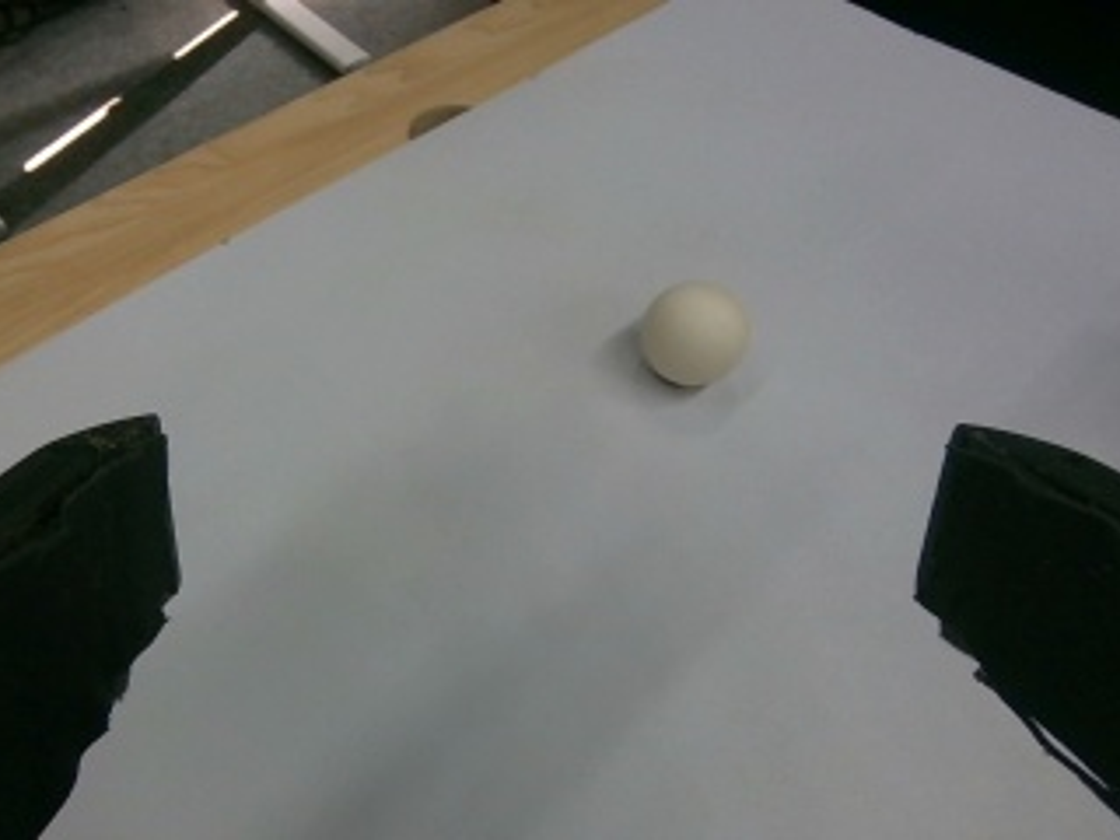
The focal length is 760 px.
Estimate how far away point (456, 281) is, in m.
0.336
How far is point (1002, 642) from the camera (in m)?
0.074
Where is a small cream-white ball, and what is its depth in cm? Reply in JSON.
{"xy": [694, 323], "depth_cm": 27.7}
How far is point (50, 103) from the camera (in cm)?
148.3
